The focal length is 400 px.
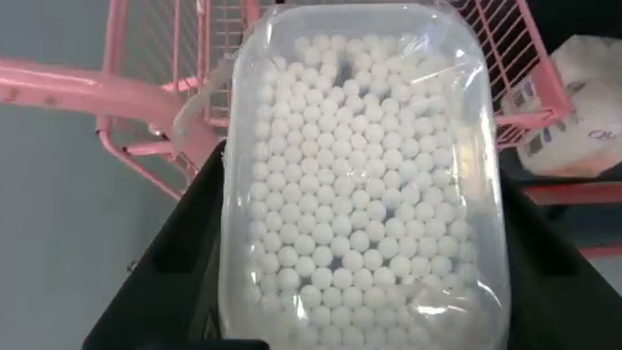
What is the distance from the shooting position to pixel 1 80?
0.197m

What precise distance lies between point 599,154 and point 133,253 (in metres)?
0.972

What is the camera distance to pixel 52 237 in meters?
0.978

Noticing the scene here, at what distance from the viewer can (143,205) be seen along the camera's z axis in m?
1.042

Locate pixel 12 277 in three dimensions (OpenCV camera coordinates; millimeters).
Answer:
(-676, 234, 936)

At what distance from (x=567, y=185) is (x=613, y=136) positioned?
137mm

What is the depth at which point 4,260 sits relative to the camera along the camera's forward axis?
94.3 cm

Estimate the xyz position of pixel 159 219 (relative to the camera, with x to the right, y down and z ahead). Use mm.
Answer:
(-380, 114, 1033)

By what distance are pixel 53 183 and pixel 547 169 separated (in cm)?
107.6

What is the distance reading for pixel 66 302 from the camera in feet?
3.075

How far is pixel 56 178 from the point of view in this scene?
1.019 meters

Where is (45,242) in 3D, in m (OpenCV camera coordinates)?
(-0.627, 0.159, 0.970)

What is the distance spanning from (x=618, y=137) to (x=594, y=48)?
12.9cm

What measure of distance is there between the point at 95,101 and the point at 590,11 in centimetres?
83.5

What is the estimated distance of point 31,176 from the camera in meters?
1.010

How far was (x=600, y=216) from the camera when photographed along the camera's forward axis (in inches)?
46.52

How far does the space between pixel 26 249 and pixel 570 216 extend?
1.426 meters

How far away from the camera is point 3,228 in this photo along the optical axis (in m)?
0.966
